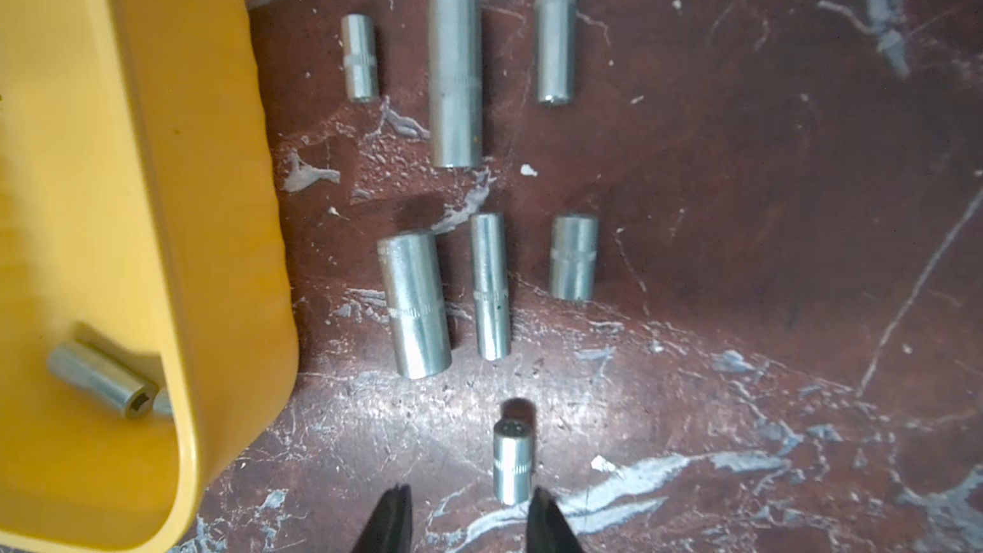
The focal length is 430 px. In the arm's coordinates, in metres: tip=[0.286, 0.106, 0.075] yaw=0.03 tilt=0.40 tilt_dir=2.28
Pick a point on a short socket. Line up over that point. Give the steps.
Short socket: at (573, 244)
Where the gripper would land: (513, 384)
Offset right in the image: about 0.020 m
Offset up in the image: about 0.050 m
Image right, in the arm's axes = (cos(yaw), sin(yaw)) = (cos(0.03), sin(0.03)) = (1.000, 0.030)
Image up, in the arm's axes = (-sin(yaw), cos(yaw)) = (-0.030, 1.000)
Move = offset right * image right + offset up * image up = 0.020 * (1.000, 0.030) + 0.050 * (-0.030, 1.000) = (0.018, 0.051) m
Target = tip + move = (0.286, 0.106) + (0.018, 0.051) = (0.304, 0.157) m
Length of the move = sqrt(0.018^2 + 0.051^2) = 0.054 m
Lined up before moving (within 0.02 m)? 0.054 >= 0.02, so no
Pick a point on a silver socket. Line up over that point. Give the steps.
Silver socket: at (407, 252)
Where the gripper would land: (513, 384)
Offset right in the image: about -0.034 m
Offset up in the image: about 0.047 m
Image right, in the arm's axes = (cos(yaw), sin(yaw)) = (cos(0.03), sin(0.03)) = (1.000, 0.030)
Image up, in the arm's axes = (-sin(yaw), cos(yaw)) = (-0.030, 1.000)
Move = offset right * image right + offset up * image up = -0.034 * (1.000, 0.030) + 0.047 * (-0.030, 1.000) = (-0.035, 0.046) m
Target = tip + move = (0.286, 0.106) + (-0.035, 0.046) = (0.251, 0.152) m
Length of the move = sqrt((-0.035)^2 + 0.046^2) = 0.058 m
Lined up before moving (within 0.02 m)? 0.058 >= 0.02, so no
